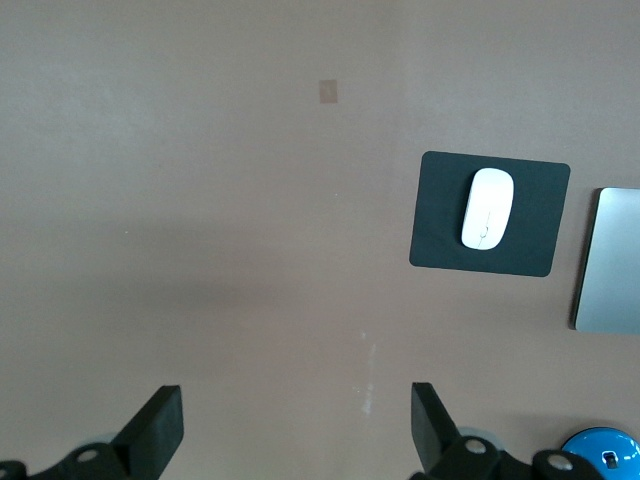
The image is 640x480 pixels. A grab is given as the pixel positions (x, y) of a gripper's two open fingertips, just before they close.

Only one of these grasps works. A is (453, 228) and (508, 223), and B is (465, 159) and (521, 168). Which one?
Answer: A

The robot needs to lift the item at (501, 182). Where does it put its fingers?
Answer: [[452, 209], [513, 214]]

